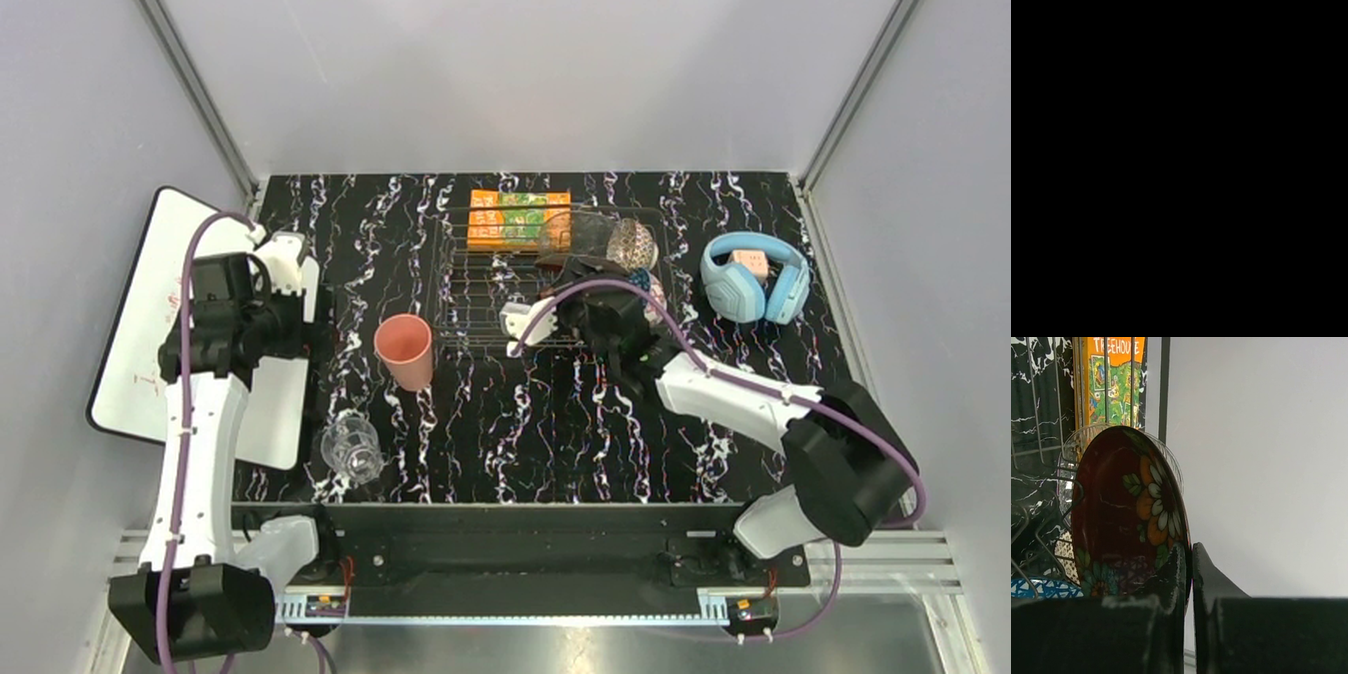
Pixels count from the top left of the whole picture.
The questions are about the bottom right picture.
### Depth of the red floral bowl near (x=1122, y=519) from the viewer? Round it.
0.20 m.

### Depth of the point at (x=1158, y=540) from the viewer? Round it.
0.18 m.

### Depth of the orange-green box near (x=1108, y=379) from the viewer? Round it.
0.36 m.

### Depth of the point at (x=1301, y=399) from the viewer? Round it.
0.45 m.

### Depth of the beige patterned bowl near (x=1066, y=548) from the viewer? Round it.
0.35 m.

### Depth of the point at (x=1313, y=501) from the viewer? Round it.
0.50 m.

